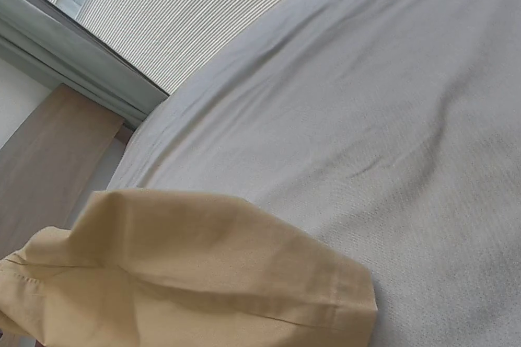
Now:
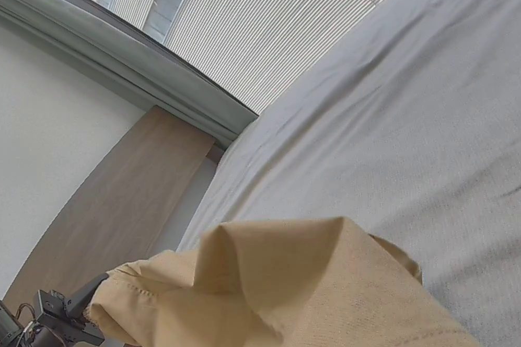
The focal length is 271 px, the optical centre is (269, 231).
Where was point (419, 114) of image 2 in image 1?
[299, 101]
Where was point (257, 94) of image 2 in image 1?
[172, 73]
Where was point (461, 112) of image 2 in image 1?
[333, 101]
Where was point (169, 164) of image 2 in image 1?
[75, 146]
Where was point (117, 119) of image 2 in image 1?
[22, 100]
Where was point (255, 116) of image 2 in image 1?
[166, 96]
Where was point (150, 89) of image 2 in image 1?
[57, 66]
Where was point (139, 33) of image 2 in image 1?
[50, 6]
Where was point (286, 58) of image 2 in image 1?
[200, 38]
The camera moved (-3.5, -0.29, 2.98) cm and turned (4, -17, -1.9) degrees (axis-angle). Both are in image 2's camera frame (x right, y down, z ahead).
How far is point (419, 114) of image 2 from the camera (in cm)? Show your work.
Match in image 1: (299, 101)
Lens distortion: too large to triangulate
Estimated depth: about 26.5 cm
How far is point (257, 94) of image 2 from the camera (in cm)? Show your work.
Match in image 1: (172, 73)
Lens distortion: too large to triangulate
Estimated depth: about 129.0 cm
